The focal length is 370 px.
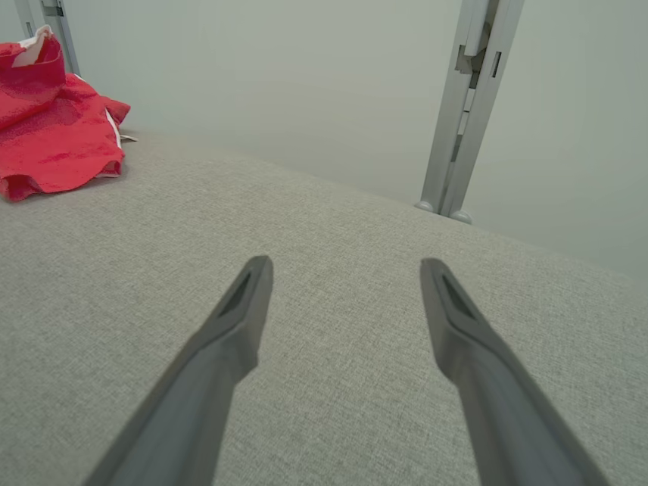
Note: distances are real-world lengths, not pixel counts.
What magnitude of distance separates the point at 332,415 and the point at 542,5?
1.893 feet

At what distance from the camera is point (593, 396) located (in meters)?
0.21

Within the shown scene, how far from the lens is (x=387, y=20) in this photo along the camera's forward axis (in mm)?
579

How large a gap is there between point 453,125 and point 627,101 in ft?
0.77

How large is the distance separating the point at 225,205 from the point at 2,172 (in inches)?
7.71

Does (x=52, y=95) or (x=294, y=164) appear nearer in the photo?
(x=52, y=95)

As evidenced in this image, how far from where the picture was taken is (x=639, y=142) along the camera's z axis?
49.4 centimetres

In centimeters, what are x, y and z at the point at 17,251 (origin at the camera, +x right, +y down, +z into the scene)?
(-23.7, 0.7, 28.6)

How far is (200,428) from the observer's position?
6.5 centimetres

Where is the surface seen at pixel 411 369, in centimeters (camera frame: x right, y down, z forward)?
(5.0, 7.2, 21.3)

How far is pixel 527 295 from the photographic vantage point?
0.913 feet

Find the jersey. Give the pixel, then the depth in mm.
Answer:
[10,127], 386 mm

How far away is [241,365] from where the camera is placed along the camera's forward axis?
0.273ft

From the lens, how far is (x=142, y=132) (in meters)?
0.55

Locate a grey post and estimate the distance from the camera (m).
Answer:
(468, 95), 0.580 m

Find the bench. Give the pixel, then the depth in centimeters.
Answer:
(76,306), 24.3 centimeters

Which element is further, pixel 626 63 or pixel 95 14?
pixel 95 14

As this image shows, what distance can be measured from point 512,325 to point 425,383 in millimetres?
85

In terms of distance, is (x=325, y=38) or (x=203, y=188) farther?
(x=325, y=38)

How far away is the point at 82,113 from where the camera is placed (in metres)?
0.43
